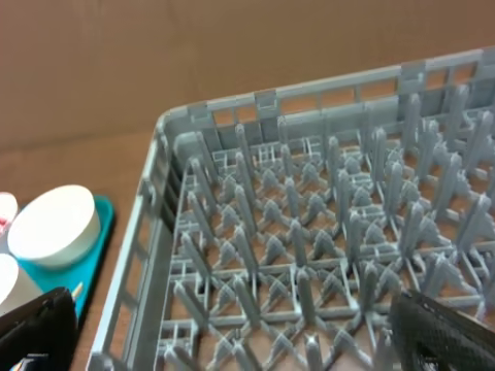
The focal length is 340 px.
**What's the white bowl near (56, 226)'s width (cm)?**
11.6 centimeters

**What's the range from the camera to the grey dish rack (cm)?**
34.4 centimeters

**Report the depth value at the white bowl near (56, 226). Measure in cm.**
44.2 centimeters

